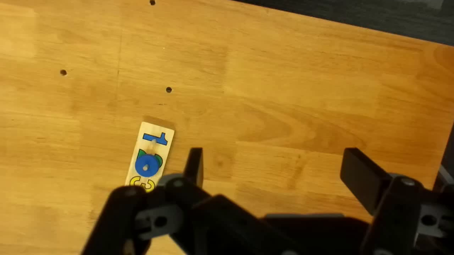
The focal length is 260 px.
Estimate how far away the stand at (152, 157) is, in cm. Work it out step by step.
True size ≈ 5.5 cm
Opposite edges: (133, 152), (166, 161)
Size in pixels = √((166 − 133)² + (161 − 152)²) = 34 px
Depth = focal length × true size / size in pixels = 260 × 5.5 / 34 = 42.1 cm
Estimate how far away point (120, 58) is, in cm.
40.2
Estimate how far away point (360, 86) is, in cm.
43.8
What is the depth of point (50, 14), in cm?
38.3
